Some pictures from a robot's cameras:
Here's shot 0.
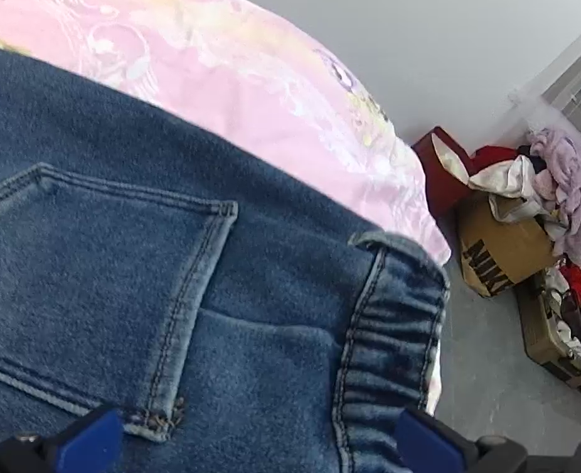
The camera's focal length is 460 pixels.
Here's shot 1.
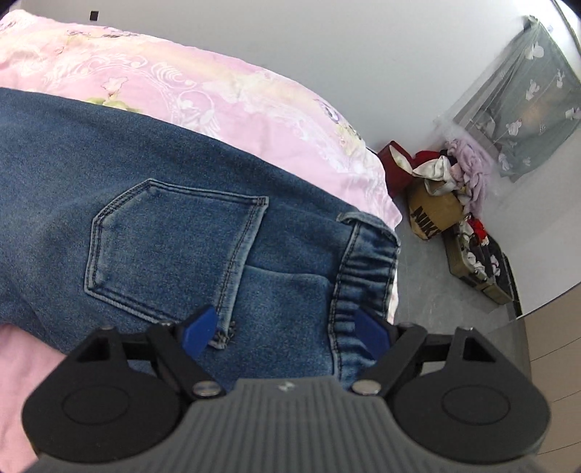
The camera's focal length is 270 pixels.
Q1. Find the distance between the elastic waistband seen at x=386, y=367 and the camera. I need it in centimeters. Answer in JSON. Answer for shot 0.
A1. {"result_cm": 20}

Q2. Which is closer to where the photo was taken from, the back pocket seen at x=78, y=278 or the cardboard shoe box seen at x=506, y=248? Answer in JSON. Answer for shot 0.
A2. {"result": "back pocket"}

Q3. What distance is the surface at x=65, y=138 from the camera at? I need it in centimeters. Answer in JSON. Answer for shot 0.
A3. {"result_cm": 26}

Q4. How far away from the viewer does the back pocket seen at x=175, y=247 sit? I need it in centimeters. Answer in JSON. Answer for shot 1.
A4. {"result_cm": 22}

